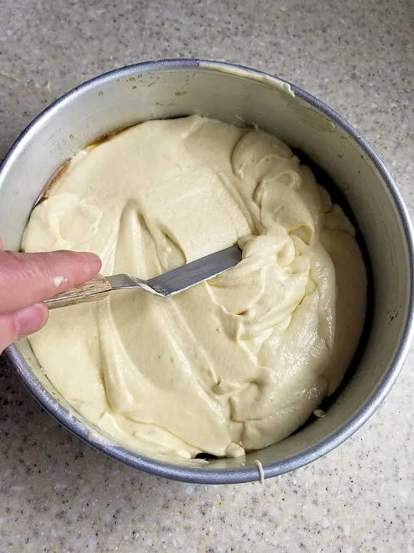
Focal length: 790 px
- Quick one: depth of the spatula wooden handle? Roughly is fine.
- 16 in
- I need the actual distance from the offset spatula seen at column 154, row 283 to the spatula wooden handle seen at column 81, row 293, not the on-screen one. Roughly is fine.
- 2 in
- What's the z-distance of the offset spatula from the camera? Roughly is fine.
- 17 in
